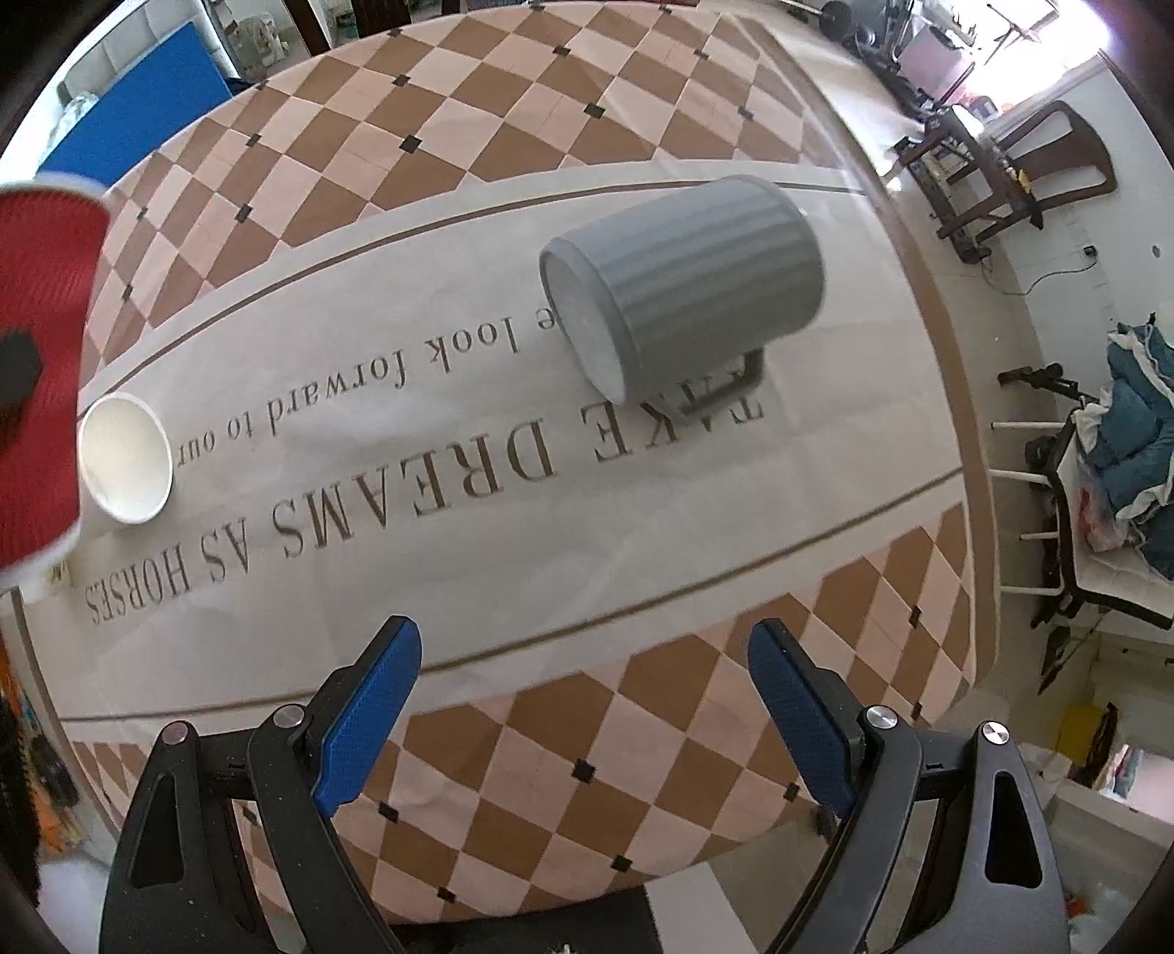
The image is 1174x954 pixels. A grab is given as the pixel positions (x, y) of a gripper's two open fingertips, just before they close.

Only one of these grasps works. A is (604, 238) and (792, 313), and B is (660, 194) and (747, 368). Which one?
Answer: B

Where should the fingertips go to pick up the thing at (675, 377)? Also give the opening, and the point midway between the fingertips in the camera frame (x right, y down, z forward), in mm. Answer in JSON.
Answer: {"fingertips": [[639, 201], [742, 373]], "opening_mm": 90, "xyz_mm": [45, -92, 172]}

